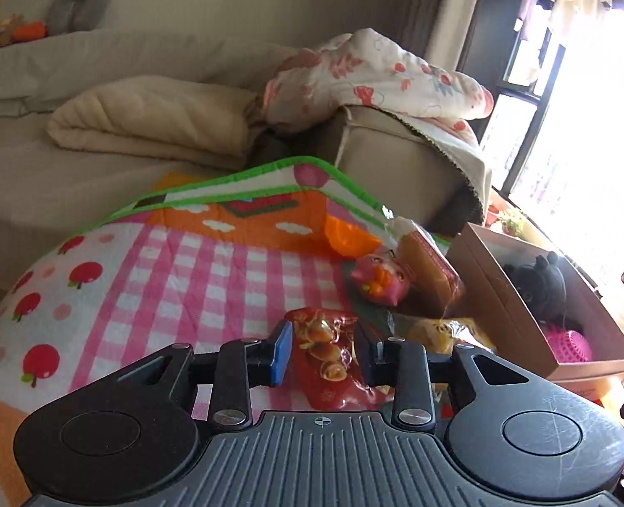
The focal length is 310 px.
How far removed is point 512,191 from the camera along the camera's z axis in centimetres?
235.9

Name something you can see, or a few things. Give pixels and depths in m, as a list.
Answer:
- wrapped bread loaf (432, 269): 0.242 m
- pink pig toy (380, 281): 0.246 m
- red snack packet (331, 359): 0.190 m
- black plush toy (539, 281): 0.287 m
- open pink box (489, 283): 0.255 m
- pink checked play mat (174, 275): 0.228 m

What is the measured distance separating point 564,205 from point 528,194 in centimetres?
39.2

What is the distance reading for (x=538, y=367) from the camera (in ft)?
0.570

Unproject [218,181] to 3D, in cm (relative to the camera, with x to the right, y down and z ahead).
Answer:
(-11.4, -8.7, 36.6)

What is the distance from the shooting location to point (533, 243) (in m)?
1.954

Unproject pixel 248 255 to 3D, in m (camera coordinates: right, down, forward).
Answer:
(-0.057, 0.002, 0.280)

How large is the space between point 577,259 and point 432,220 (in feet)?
6.921

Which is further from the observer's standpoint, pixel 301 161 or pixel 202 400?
pixel 301 161

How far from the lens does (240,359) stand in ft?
0.284

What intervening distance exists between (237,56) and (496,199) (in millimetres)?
2416

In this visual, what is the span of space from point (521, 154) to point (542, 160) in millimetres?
223

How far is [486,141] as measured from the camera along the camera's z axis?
2.716 metres

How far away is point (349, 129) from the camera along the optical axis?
1.227ft

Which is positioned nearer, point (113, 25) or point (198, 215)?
point (198, 215)

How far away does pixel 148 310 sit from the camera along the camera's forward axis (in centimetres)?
19.4

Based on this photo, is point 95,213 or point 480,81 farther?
point 480,81

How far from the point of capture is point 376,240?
31.5 cm
